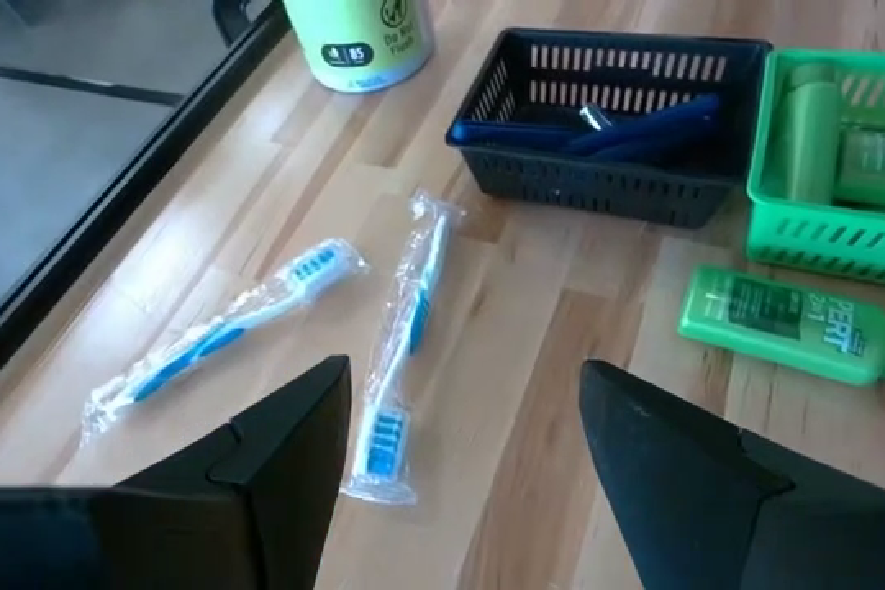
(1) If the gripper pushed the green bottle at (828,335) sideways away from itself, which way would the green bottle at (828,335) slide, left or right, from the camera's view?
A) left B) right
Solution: B
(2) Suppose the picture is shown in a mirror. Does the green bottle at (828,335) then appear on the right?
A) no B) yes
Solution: A
